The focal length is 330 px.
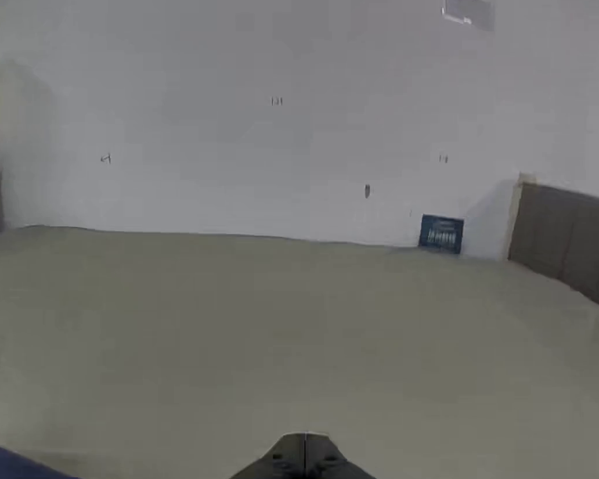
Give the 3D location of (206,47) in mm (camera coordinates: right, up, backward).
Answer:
(-324, 689, -1030)

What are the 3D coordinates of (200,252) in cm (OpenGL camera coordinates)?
(-27.2, -3.2, -88.3)

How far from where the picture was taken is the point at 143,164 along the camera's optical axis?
1.12m

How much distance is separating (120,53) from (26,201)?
743 mm

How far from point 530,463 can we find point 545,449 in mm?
37

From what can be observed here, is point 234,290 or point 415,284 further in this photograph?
point 415,284

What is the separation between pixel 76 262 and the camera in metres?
0.74

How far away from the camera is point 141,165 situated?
1125 mm

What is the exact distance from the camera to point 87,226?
3.834ft

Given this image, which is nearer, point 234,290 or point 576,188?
point 234,290

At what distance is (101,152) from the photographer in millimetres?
1106

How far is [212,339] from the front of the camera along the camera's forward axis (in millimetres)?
444

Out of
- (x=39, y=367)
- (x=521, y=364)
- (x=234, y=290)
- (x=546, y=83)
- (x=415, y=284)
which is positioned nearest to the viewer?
(x=39, y=367)

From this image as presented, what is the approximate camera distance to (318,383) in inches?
14.37

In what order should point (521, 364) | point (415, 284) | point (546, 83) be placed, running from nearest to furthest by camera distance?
point (521, 364) < point (415, 284) < point (546, 83)

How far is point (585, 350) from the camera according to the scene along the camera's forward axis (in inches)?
16.89

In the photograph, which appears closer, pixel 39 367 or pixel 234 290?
pixel 39 367

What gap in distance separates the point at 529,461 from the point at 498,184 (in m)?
1.16

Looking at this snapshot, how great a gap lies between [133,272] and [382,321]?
21.73 inches

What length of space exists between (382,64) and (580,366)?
1.07 metres

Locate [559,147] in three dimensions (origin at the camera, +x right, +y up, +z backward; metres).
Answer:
(1.102, 0.445, -1.106)

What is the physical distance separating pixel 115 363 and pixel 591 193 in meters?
1.83

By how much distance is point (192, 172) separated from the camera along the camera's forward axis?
3.730 ft
